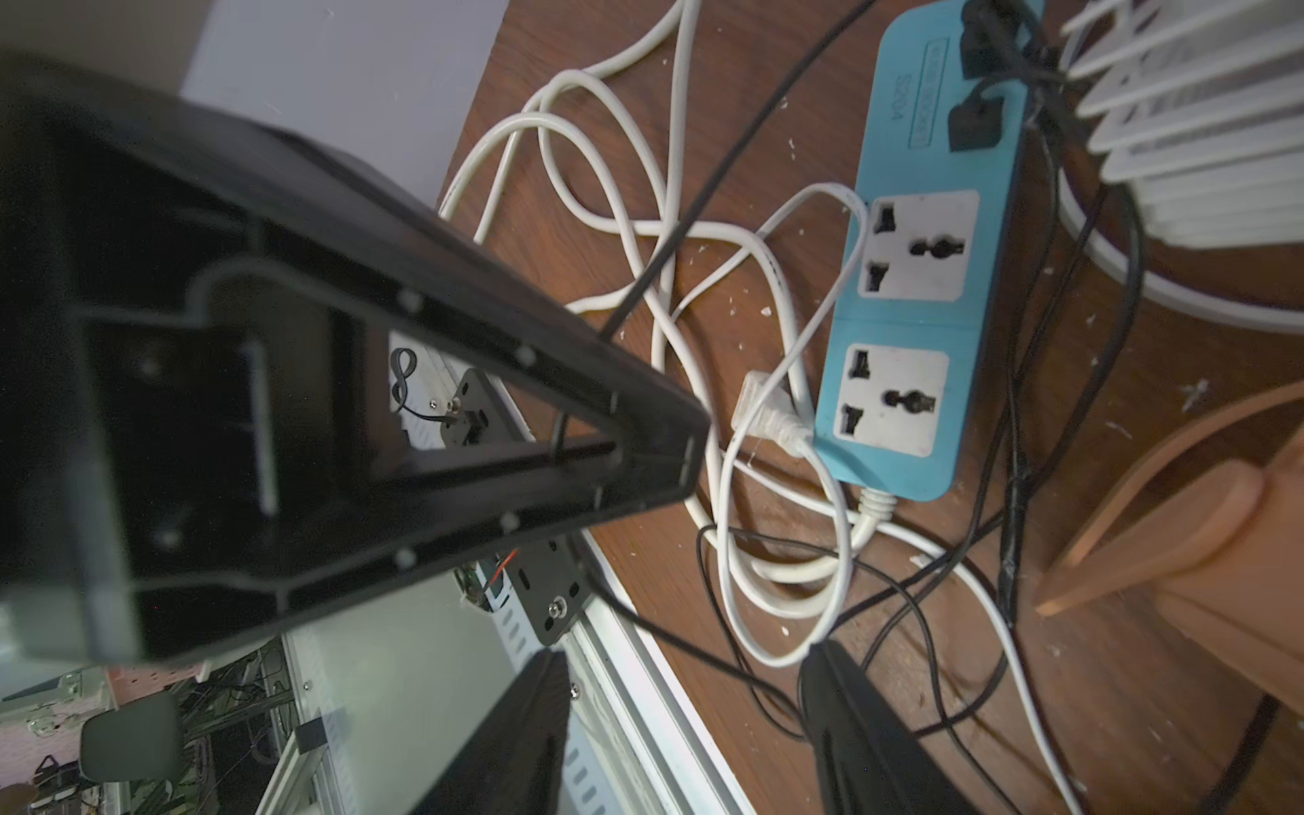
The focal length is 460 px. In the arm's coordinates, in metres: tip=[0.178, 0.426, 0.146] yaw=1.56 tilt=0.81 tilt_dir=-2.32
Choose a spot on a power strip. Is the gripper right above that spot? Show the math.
Power strip: pixel (912, 312)
Where the gripper would land: (852, 555)
Error right in the image ≈ 0.027 m
Error up in the image ≈ 0.085 m
Image right, in the arm's axes = (cos(yaw), sin(yaw)) = (cos(1.56), sin(1.56)) = (0.011, 1.000)
Image up, in the arm's axes = (-sin(yaw), cos(yaw)) = (-1.000, 0.011)
Move = error right × image right + error up × image up = 0.027 × (0.011, 1.000) + 0.085 × (-1.000, 0.011) = (-0.085, 0.028) m
Goal = tip + move = (0.178, 0.426) + (-0.085, 0.028) = (0.093, 0.454) m
Length of the move = √((-0.085)² + 0.028²) = 0.089 m
Lined up (within 0.02 m)? 0.089 ≥ 0.02, so no
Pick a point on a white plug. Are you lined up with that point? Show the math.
White plug: pixel (776, 426)
Where the gripper would land: (852, 555)
Error right in the image ≈ -0.021 m
Error up in the image ≈ 0.049 m
Image right, in the arm's axes = (cos(yaw), sin(yaw)) = (cos(1.56), sin(1.56)) = (0.011, 1.000)
Image up, in the arm's axes = (-sin(yaw), cos(yaw)) = (-1.000, 0.011)
Move = error right × image right + error up × image up = -0.021 × (0.011, 1.000) + 0.049 × (-1.000, 0.011) = (-0.049, -0.020) m
Goal = tip + move = (0.178, 0.426) + (-0.049, -0.020) = (0.129, 0.406) m
Length of the move = √((-0.049)² + (-0.020)²) = 0.053 m
Lined up (within 0.02 m)? 0.053 ≥ 0.02, so no
